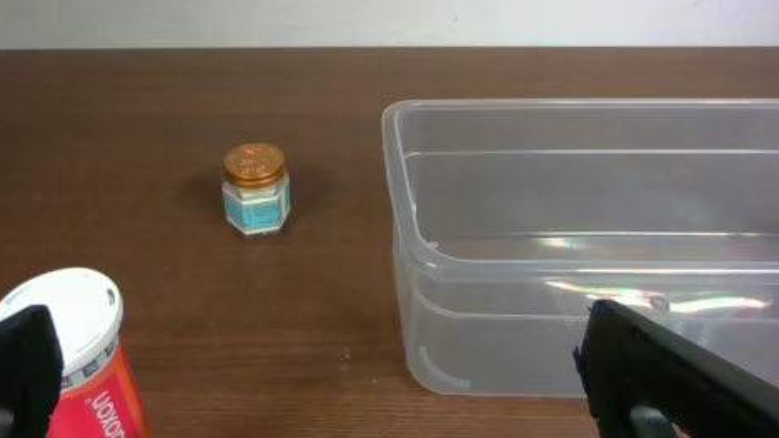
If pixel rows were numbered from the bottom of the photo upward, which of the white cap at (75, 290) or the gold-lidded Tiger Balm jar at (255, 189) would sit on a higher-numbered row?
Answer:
the gold-lidded Tiger Balm jar
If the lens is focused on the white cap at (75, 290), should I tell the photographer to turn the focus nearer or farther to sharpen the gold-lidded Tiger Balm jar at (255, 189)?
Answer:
farther
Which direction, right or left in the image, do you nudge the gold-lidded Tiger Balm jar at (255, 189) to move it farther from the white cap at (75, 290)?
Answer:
right
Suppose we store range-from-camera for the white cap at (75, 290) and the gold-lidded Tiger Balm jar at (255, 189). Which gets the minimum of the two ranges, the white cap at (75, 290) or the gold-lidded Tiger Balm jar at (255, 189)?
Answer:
the white cap
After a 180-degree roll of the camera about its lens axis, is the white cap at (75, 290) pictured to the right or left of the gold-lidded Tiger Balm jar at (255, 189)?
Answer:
right
